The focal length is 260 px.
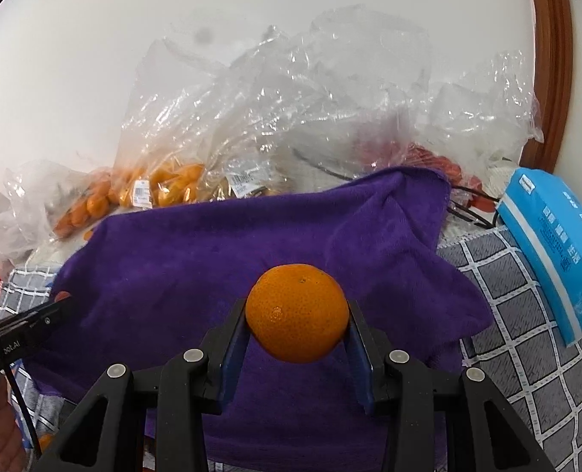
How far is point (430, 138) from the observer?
273 millimetres

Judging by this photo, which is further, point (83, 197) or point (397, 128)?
point (83, 197)

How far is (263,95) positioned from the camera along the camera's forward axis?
0.787 feet

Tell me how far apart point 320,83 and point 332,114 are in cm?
3.8

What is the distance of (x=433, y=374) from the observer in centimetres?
6.7

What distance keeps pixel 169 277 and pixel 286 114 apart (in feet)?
0.621

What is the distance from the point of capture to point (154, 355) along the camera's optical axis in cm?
16.9

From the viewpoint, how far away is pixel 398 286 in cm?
16.2

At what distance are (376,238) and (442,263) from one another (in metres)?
0.055

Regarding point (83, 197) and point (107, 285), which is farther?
point (83, 197)

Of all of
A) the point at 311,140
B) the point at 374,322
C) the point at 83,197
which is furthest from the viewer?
the point at 83,197

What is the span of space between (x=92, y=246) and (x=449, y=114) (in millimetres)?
459

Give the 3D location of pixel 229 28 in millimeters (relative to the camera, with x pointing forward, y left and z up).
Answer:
(260, 83, 273)

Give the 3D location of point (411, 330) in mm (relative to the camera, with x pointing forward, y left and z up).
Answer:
(134, -70, -55)

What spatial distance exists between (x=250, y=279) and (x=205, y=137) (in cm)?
19.3

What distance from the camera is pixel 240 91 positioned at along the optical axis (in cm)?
26.4

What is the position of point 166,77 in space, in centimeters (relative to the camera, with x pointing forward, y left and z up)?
(24.4, 14.7, 18.7)

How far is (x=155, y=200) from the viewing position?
0.985 ft

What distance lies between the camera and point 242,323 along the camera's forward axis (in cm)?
9.7

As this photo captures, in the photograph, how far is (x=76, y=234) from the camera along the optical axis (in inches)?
12.73

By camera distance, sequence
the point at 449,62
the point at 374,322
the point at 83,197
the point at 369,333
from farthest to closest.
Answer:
the point at 83,197 > the point at 449,62 > the point at 374,322 > the point at 369,333

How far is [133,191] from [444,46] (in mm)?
490
